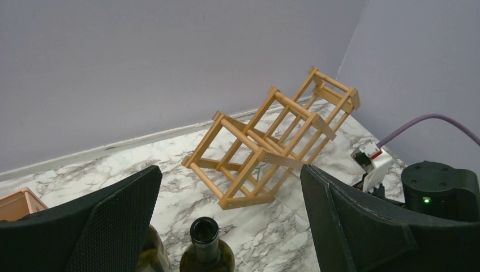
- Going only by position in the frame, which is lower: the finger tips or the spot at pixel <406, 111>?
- the finger tips
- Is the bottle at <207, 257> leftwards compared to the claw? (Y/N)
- Y
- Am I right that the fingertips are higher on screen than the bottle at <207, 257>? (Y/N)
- Y
